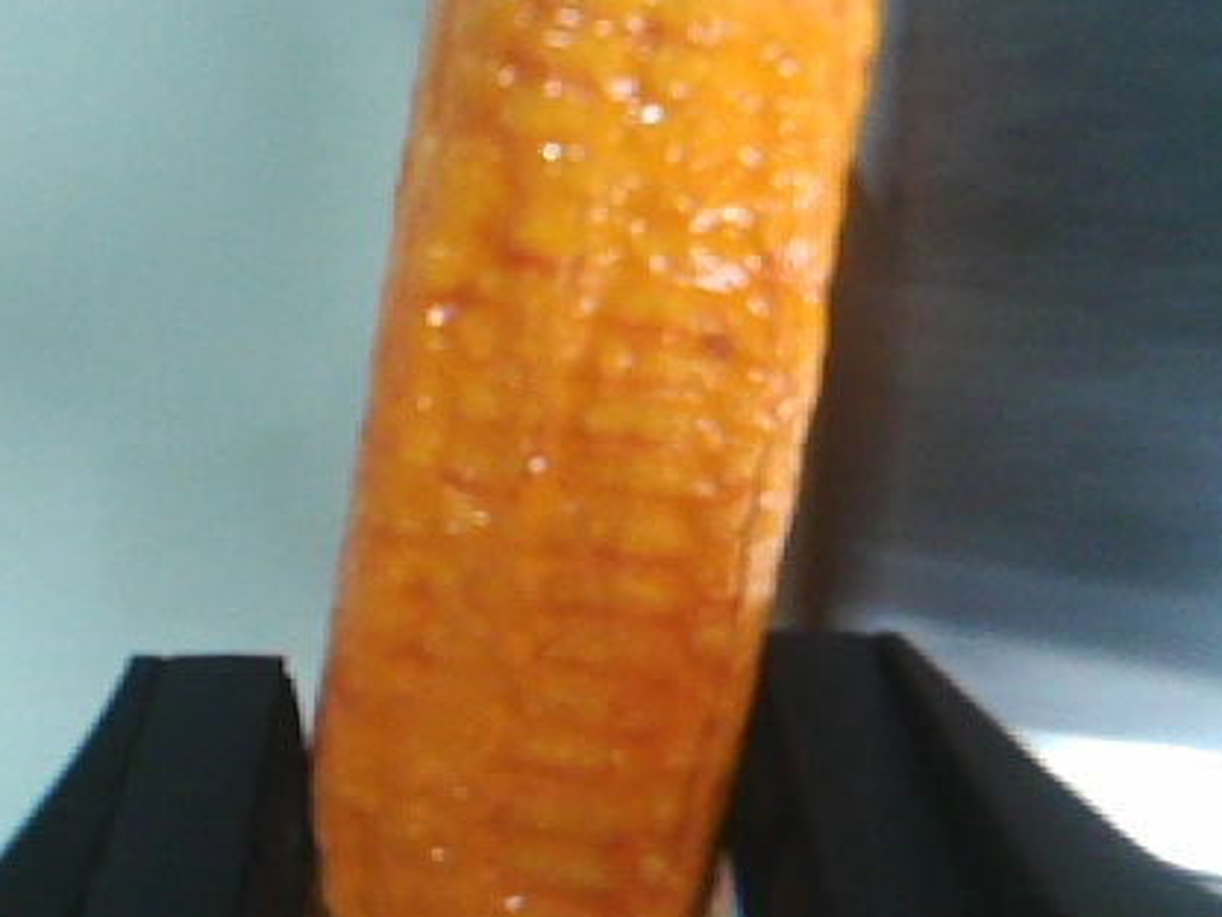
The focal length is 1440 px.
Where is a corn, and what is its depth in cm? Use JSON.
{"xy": [644, 74], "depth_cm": 9.7}
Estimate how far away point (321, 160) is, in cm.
19.5
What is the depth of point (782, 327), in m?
0.10
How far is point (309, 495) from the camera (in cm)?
19.5
